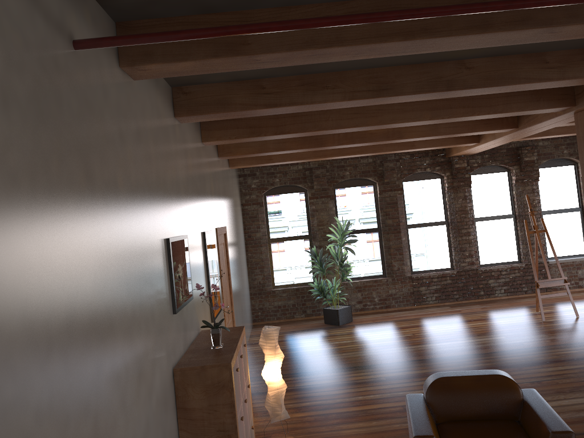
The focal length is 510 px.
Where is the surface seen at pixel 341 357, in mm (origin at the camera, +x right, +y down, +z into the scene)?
(738, 2419, 7561)

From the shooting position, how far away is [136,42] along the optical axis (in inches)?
89.6

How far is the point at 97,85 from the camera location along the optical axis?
253 centimetres

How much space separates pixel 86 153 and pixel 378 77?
2.85m

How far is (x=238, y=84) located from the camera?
440 centimetres

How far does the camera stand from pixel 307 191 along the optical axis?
35.3ft

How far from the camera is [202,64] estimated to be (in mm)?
3006

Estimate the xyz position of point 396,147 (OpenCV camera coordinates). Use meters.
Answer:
(1.82, -0.83, 8.84)

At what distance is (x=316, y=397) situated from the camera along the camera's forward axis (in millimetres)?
5996

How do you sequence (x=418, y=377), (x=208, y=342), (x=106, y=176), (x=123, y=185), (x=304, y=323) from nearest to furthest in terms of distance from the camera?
(x=106, y=176) → (x=123, y=185) → (x=208, y=342) → (x=418, y=377) → (x=304, y=323)

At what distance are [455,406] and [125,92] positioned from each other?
11.2 feet

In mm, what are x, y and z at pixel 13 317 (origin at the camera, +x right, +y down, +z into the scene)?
(-862, 378, 1563)

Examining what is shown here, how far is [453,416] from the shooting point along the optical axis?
402 cm

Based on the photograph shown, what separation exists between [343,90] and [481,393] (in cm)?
273

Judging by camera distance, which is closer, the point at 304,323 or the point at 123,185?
the point at 123,185

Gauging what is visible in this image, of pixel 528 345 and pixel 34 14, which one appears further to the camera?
pixel 528 345

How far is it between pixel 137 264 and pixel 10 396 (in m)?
1.40

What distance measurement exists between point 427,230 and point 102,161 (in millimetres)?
9246

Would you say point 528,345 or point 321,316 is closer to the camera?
point 528,345

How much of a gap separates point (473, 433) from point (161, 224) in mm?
2783

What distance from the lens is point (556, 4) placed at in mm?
2317

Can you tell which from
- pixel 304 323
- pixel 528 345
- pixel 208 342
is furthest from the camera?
pixel 304 323

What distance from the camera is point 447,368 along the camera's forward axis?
6.59 meters
